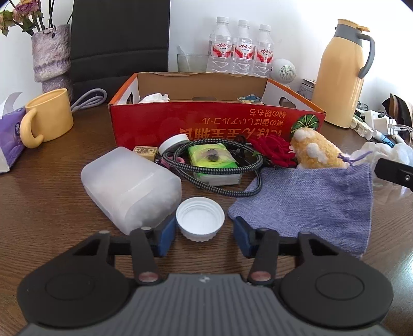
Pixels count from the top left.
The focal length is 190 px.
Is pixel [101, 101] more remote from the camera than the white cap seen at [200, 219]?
Yes
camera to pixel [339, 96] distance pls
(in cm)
It's roughly 39.2 cm from the lens.
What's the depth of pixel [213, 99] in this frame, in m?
It's about 0.451 m away.
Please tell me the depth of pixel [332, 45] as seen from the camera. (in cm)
34.8 cm.
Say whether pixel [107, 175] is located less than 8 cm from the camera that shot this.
No
